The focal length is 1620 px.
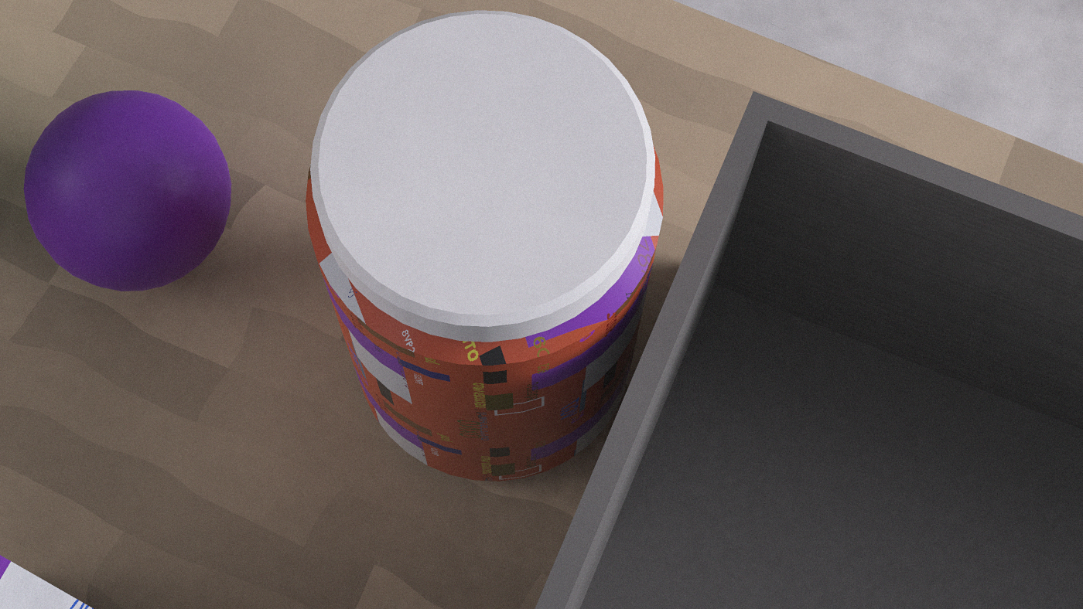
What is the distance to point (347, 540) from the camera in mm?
475

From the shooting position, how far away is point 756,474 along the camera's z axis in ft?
1.57

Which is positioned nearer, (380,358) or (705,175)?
(380,358)

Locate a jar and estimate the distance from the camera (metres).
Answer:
(486, 237), 0.352 metres

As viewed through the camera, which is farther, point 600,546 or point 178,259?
point 178,259

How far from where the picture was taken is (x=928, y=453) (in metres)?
0.48

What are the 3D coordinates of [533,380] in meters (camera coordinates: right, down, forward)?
(-0.002, 0.018, 0.381)

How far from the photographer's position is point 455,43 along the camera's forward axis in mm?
367

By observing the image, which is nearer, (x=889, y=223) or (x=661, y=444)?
(x=889, y=223)

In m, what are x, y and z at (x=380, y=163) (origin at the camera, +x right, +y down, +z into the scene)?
(-0.036, -0.031, 0.357)

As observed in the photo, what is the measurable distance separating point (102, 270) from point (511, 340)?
0.512 ft

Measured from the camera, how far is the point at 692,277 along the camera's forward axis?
14.78 inches

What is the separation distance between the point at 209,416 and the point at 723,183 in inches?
7.39

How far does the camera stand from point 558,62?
0.37 metres

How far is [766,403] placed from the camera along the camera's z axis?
0.49 m

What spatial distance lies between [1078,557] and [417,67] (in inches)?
9.81

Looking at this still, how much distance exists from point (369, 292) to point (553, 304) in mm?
41

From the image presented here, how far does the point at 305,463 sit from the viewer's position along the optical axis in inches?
19.01
